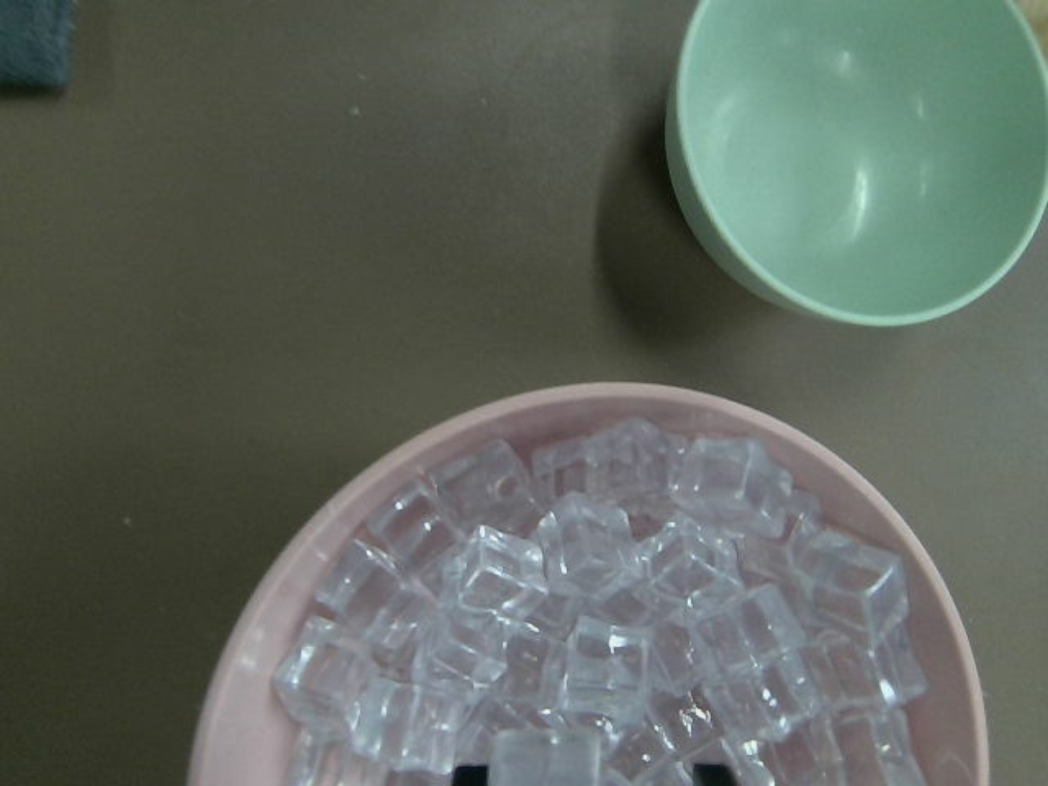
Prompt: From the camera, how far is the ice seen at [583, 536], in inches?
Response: approximately 8.7in

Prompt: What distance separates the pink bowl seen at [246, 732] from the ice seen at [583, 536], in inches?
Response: approximately 4.1in

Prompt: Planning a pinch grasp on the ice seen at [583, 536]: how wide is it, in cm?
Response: approximately 2.6cm

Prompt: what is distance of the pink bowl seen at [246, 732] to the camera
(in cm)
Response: approximately 19.8cm

